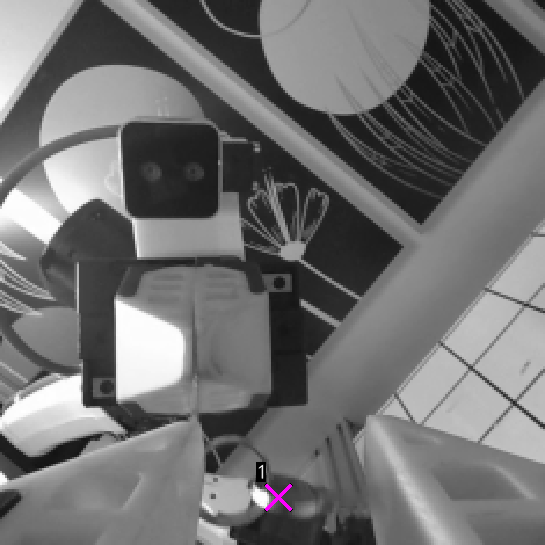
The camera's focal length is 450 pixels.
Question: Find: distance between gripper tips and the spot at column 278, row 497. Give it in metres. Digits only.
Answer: 0.372

